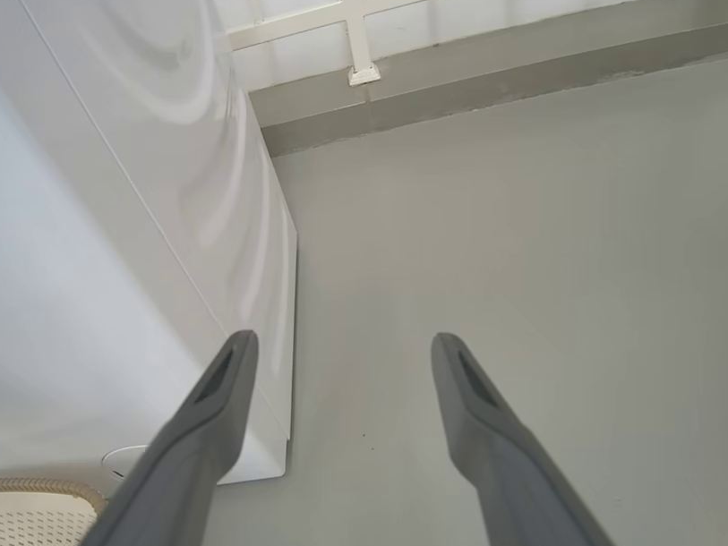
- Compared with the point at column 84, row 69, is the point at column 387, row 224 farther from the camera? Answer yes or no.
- yes
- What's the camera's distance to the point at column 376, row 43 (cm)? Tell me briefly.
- Estimated at 106.5 centimetres.
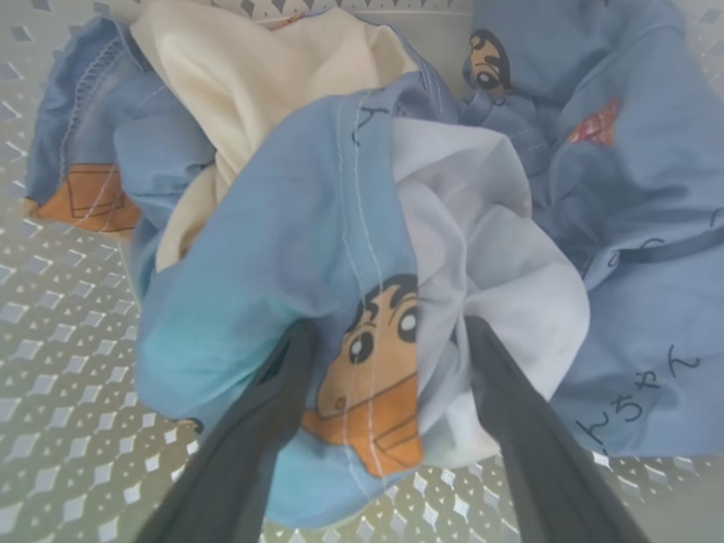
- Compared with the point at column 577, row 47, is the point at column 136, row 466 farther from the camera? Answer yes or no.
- yes
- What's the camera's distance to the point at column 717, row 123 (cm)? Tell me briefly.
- Estimated at 9.0 centimetres.
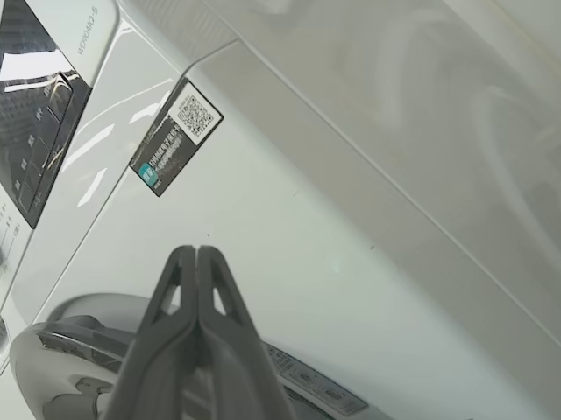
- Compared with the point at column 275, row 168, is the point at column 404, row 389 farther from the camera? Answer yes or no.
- yes
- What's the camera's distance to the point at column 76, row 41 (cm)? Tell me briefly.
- Estimated at 19.2 centimetres.
